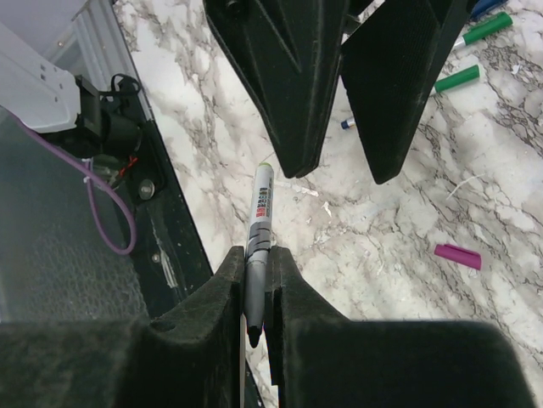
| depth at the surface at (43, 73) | 37 centimeters |
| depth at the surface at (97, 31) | 63 centimeters |
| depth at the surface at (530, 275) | 32 centimeters |
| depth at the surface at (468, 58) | 35 centimeters |
